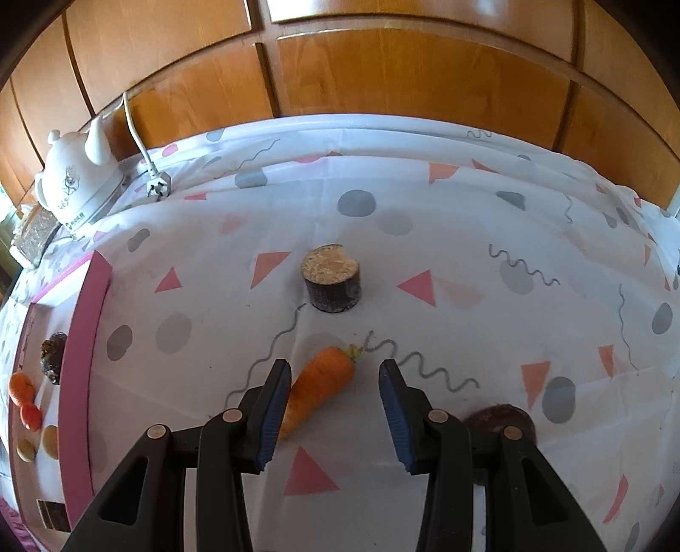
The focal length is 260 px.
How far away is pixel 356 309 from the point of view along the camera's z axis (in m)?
0.154

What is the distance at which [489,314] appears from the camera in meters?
0.142

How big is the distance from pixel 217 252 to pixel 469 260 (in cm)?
18.6

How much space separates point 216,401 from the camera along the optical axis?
0.126m

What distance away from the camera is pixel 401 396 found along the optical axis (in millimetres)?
87

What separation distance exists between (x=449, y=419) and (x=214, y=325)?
5.54 inches

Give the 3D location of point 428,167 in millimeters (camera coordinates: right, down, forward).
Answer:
(74, -101, 178)

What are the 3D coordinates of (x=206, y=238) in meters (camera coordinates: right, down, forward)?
(-0.106, -0.047, 0.195)

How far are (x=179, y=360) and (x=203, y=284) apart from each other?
0.189 feet

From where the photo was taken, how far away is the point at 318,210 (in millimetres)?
198

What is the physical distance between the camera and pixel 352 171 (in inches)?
7.71

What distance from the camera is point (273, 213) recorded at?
20.2cm

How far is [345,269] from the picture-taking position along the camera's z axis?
5.57 inches

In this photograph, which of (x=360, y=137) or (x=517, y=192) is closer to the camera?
(x=517, y=192)

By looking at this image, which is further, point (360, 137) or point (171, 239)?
point (360, 137)

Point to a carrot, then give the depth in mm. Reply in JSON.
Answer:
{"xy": [321, 387], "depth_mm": 114}

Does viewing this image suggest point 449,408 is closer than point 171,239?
Yes

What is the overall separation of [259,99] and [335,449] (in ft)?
1.223
